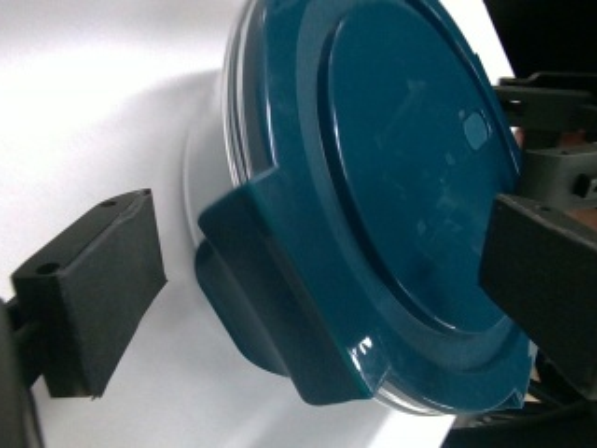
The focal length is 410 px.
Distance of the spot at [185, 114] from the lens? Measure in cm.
about 15.2 centimeters
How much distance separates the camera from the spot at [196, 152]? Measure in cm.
about 14.7 centimeters
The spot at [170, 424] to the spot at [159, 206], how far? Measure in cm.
about 6.8 centimeters
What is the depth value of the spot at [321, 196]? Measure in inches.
about 3.2 inches
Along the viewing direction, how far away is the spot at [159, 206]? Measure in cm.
about 13.5 centimeters
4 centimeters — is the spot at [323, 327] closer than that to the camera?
no
